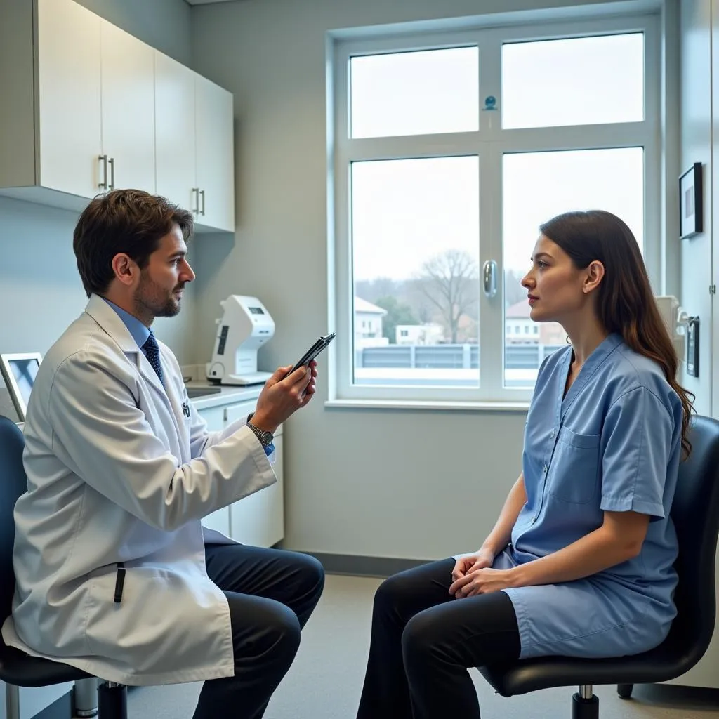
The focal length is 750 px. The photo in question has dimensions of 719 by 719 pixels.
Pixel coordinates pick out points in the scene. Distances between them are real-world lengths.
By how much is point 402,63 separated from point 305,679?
8.74ft

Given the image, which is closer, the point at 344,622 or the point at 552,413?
the point at 552,413

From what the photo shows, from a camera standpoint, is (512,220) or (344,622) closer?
(344,622)

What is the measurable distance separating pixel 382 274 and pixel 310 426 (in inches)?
31.2

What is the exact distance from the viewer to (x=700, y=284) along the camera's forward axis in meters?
2.58

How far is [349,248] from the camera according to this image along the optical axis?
3561 mm

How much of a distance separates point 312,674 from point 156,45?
2.64 m

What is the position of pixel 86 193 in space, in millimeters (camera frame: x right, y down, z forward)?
(-870, -528, 2387)

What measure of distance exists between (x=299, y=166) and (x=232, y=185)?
0.32 metres

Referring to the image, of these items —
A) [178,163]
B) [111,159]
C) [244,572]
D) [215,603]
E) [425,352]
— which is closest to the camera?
[215,603]

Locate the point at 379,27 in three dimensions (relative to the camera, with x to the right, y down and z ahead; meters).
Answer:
(0.09, -1.49, 3.35)

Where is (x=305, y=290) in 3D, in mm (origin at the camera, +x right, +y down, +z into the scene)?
(-254, -322, 3496)

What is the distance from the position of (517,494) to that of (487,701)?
895 millimetres

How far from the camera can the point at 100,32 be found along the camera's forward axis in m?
2.46

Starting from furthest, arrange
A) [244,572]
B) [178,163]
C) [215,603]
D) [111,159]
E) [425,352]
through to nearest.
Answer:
[425,352] → [178,163] → [111,159] → [244,572] → [215,603]

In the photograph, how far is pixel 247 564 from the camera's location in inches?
67.2

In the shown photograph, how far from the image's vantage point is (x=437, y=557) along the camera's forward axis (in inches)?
130

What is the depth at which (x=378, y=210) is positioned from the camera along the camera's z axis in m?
3.55

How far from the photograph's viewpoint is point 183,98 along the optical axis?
3035 millimetres

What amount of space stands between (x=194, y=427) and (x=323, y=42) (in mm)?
2244

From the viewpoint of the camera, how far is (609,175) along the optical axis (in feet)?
10.8

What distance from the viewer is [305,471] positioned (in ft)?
11.4

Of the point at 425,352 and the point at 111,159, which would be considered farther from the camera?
the point at 425,352
